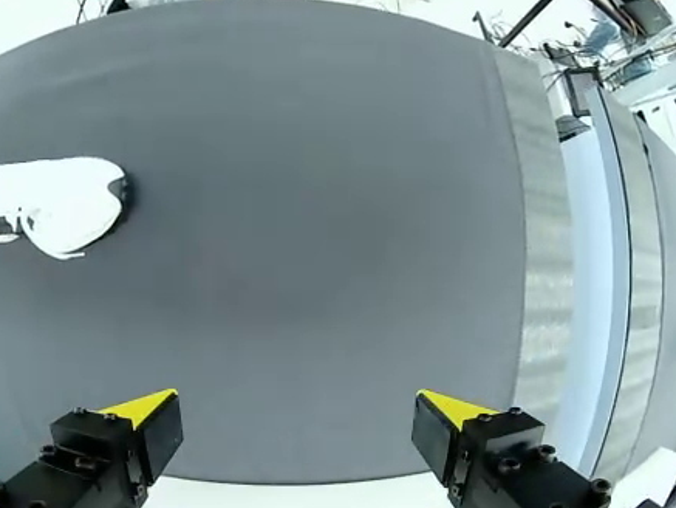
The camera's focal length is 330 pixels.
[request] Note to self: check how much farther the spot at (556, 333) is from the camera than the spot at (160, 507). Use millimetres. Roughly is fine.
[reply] Roughly 187 millimetres.
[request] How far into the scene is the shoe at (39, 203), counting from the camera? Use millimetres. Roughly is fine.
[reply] The camera is 228 millimetres from the shoe at (39, 203).
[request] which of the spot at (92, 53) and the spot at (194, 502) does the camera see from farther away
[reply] The spot at (92, 53).
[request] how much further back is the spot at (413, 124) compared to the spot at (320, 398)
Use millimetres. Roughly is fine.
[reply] By about 54 millimetres.
